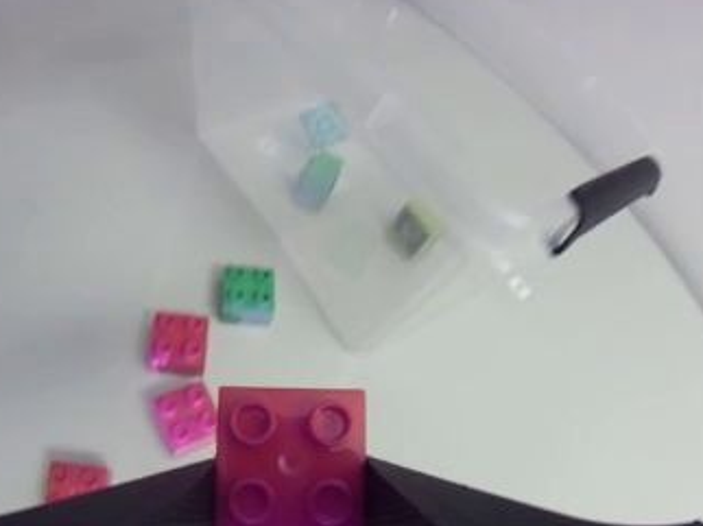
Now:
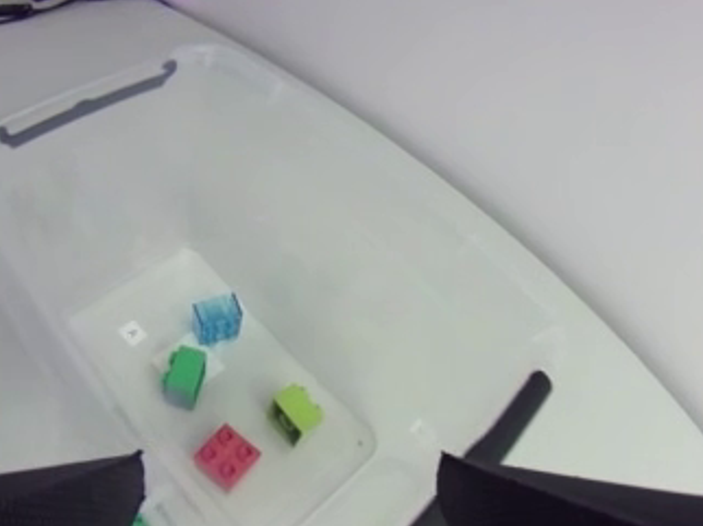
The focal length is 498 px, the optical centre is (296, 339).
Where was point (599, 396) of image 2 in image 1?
[663, 315]
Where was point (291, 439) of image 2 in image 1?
[410, 250]
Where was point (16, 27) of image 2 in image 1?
out of view
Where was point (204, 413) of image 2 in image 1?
[329, 220]
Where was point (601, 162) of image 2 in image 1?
[679, 112]
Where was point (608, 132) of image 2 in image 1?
[687, 86]
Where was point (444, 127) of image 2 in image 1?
[546, 67]
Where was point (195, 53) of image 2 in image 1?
out of view
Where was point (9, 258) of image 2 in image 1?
out of view
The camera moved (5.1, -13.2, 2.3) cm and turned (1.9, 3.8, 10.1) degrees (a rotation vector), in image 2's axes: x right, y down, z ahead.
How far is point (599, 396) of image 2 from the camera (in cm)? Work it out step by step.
Match in image 1: (663, 315)
Lens distortion: too large to triangulate
Depth by eye ≈ 42.4 cm
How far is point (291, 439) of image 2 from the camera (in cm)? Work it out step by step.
Match in image 1: (410, 250)
Lens distortion: small
Corrected for the turn = (410, 250) rotated by (-1.9, -3.8, -10.1) degrees = (360, 252)
Disparity in y = 252 − 439 = -187 px
Pixels from centre = 252 − 339 = -87 px
Depth = (focal length × move down − pixels from centre × move ahead) / disparity = (498 × (-13.2) − (-87) × 2.3) / (-187) = (-6573.6 − (-200.1)) / (-187) = -6373.5 / (-187) = 34.1 cm
